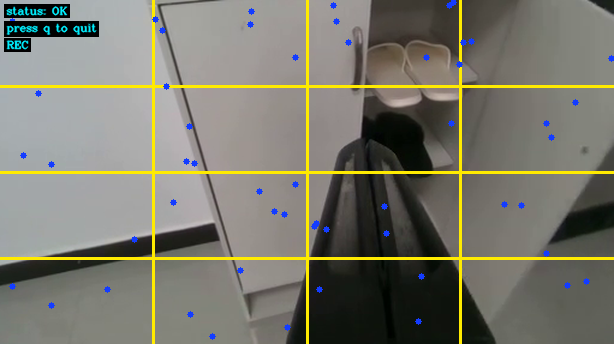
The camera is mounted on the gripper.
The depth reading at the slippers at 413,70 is 0.656 meters.
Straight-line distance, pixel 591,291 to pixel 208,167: 1.056 meters.
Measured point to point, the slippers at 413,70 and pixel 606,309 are 0.866 meters apart.
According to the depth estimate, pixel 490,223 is 0.756 meters from the camera.
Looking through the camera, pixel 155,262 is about 1.072 meters away.
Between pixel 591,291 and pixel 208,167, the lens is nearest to pixel 208,167.
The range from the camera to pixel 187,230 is 1.065 meters.
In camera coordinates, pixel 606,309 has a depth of 0.978 meters.
